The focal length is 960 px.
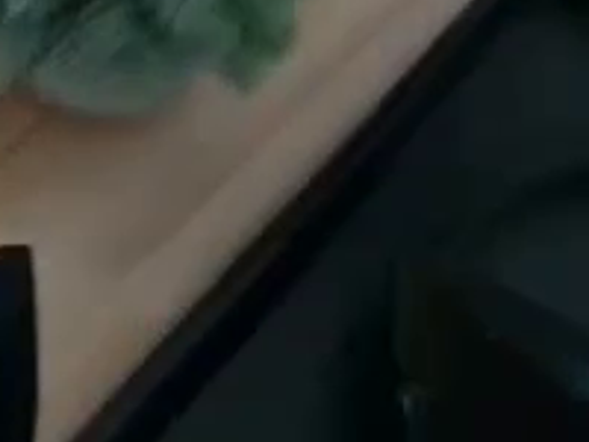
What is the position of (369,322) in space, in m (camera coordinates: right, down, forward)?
(0.028, 0.039, 0.387)

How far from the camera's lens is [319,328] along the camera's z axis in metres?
0.378

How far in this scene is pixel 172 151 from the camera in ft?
1.282

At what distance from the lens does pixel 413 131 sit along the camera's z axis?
43.3 centimetres

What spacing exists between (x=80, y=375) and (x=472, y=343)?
26.8 centimetres

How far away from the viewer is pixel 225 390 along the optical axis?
354mm

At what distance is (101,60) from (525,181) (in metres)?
0.215

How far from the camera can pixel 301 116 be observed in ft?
1.384

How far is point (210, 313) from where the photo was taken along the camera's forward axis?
0.346m

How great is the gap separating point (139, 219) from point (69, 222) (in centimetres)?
2.8

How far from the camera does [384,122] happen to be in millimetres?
413

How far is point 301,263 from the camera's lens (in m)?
0.385

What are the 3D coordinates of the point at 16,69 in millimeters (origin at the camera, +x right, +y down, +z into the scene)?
(-94, -51, 310)

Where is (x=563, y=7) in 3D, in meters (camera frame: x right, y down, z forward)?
(0.136, -0.110, 0.505)

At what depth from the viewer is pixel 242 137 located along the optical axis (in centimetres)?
40.6

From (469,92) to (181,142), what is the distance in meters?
0.146
